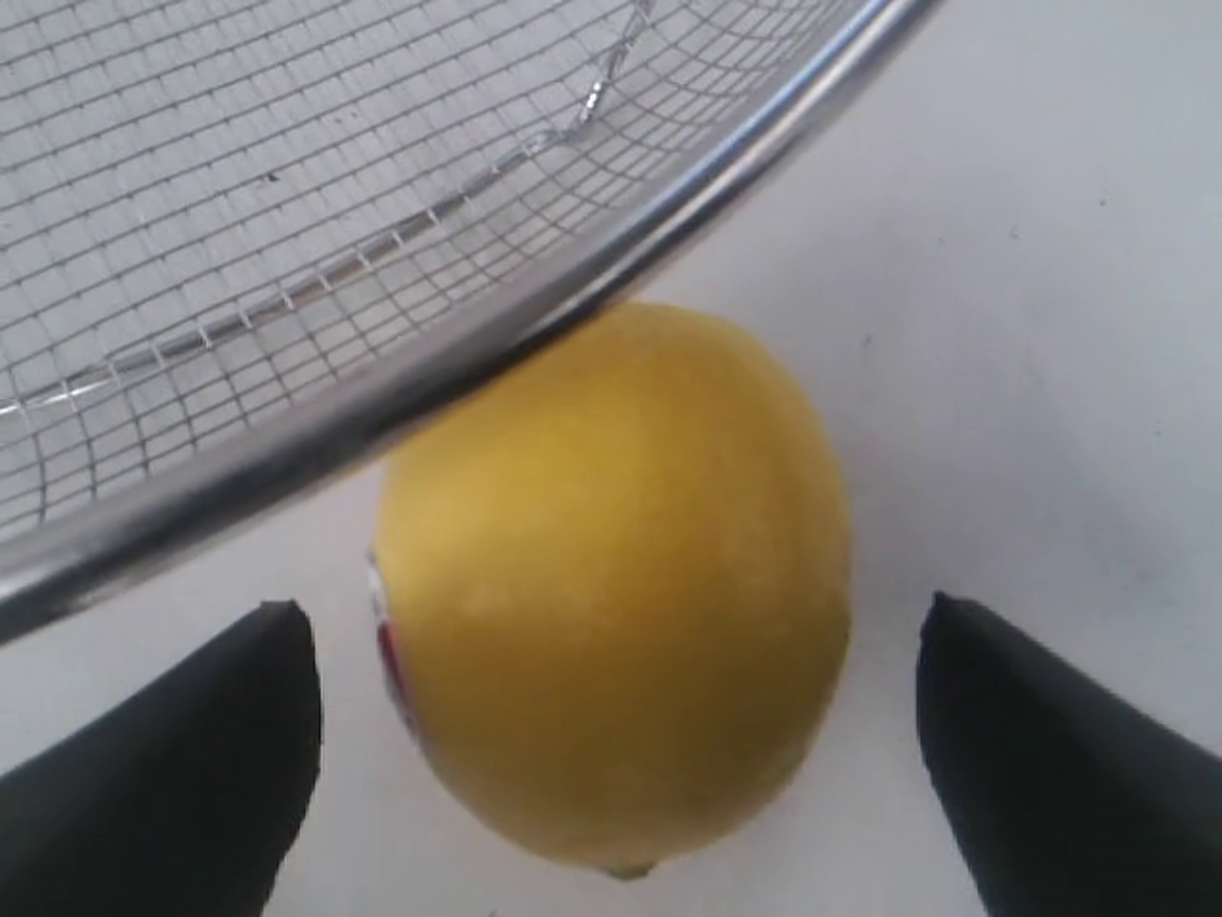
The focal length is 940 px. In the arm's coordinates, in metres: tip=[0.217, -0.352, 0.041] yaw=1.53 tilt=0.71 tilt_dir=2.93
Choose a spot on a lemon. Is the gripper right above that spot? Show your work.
Lemon: at (613, 539)
Going straight down, the gripper lands at: (621, 666)
Offset right in the image ≈ -0.005 m
Offset up in the image ≈ 0.010 m
Image right, in the arm's axes = (cos(yaw), sin(yaw)) = (cos(1.53), sin(1.53)) = (0.041, 0.999)
Image up, in the arm's axes = (-sin(yaw), cos(yaw)) = (-0.999, 0.041)
Move = offset right × image right + offset up × image up = -0.005 × (0.041, 0.999) + 0.010 × (-0.999, 0.041) = (-0.010, -0.005) m
Target = tip + move = (0.217, -0.352) + (-0.010, -0.005) = (0.207, -0.357) m
Distance to move = √((-0.010)² + (-0.005)²) = 0.011 m
Lined up (within 0.02 m)? 0.011 < 0.02, so yes
